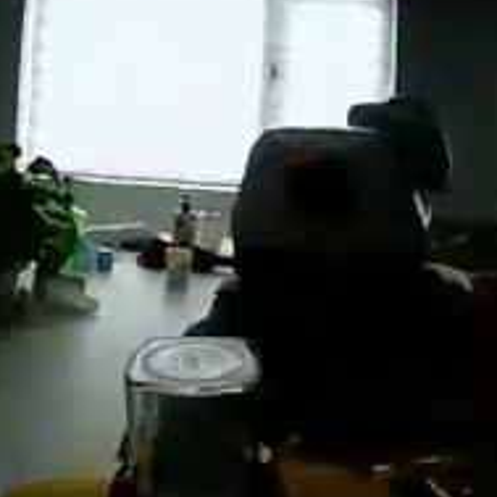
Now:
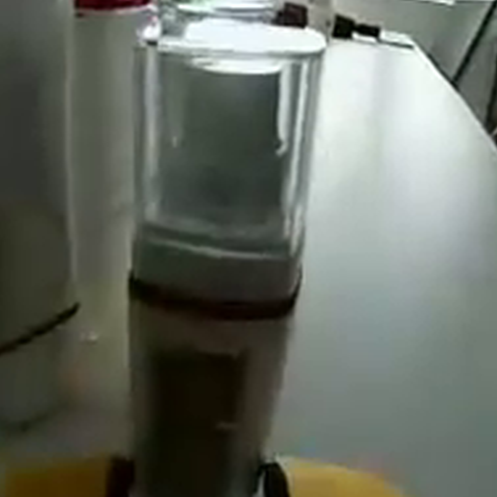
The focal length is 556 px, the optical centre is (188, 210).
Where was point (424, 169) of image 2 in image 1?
hidden
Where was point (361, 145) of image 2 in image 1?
hidden
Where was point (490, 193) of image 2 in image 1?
out of view
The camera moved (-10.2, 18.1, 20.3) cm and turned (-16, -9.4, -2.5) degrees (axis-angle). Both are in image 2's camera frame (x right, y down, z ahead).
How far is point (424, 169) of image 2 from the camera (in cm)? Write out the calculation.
In image 1: hidden, so can't triangulate
Estimated depth ≈ 40.6 cm
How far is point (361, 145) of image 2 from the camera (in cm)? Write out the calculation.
In image 1: hidden, so can't triangulate
Estimated depth ≈ 45.1 cm
